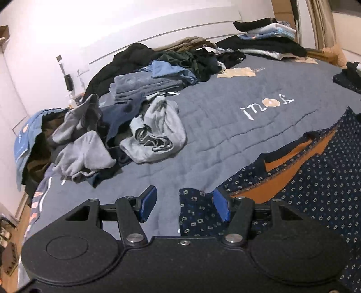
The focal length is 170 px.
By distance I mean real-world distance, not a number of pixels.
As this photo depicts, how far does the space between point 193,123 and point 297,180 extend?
302 mm

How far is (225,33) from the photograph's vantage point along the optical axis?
1.463 m

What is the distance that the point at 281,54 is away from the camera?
78.1 cm

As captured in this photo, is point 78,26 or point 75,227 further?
point 78,26

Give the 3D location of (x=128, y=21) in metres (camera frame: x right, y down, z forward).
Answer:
(-0.545, -1.238, 1.228)

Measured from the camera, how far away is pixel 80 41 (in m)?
1.211

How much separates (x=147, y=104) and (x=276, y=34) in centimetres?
92.6

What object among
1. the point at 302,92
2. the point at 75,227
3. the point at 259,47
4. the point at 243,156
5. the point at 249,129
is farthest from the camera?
the point at 259,47

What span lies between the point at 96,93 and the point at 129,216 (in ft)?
4.534

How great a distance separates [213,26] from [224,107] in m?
1.477

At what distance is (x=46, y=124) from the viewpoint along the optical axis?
733mm

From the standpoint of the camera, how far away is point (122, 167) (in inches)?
14.79

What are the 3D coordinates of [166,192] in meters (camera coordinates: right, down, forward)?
(-0.033, 0.076, 0.289)

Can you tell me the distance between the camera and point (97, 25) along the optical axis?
3.830 ft

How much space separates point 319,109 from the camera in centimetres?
36.3

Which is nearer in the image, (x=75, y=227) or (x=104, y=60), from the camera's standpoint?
(x=75, y=227)

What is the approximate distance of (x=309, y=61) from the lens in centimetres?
72.6

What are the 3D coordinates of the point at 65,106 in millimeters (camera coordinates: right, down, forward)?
(-1337, -479, 1505)

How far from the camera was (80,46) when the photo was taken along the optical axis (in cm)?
123.6

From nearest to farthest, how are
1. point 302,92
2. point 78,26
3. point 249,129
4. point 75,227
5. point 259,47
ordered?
point 75,227, point 249,129, point 302,92, point 259,47, point 78,26

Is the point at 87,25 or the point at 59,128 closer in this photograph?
the point at 59,128

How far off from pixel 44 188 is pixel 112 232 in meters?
0.362

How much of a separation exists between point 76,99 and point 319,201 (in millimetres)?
1894
